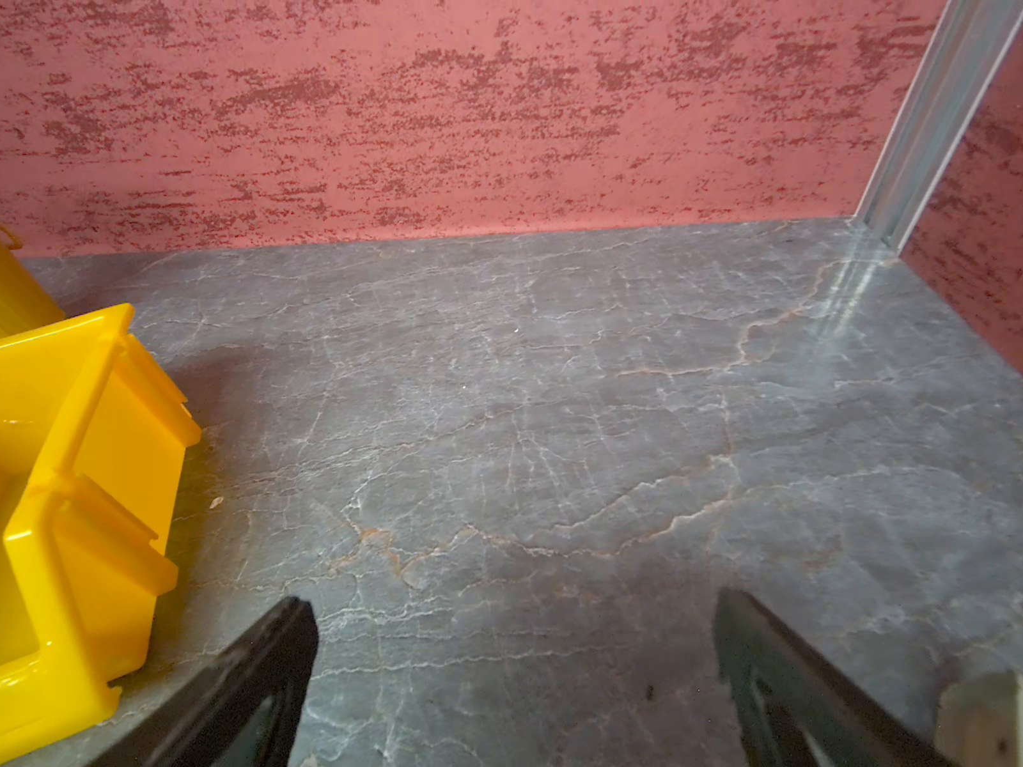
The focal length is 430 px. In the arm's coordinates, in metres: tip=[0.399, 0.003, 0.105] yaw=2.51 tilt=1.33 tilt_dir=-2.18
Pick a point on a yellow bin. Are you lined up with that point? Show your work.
Yellow bin: pixel (19, 547)
Going straight down, the gripper lands at: (537, 735)
Error right in the picture ~ -0.162 m
Error up in the picture ~ 0.032 m
Picture right, in the arm's axes = (cos(yaw), sin(yaw)) = (cos(2.51), sin(2.51)) = (-0.807, 0.590)
Picture up, in the arm's axes = (-sin(yaw), cos(yaw)) = (-0.590, -0.807)
Move = error right * picture right + error up * picture up = -0.162 * (-0.807, 0.590) + 0.032 * (-0.590, -0.807) = (0.112, -0.121) m
New position = tip + move = (0.399, 0.003) + (0.112, -0.121) = (0.511, -0.118) m
Distance to move = sqrt(0.112**2 + (-0.121)**2) = 0.165 m
Lined up (within 0.02 m)? 0.165 >= 0.02, so no
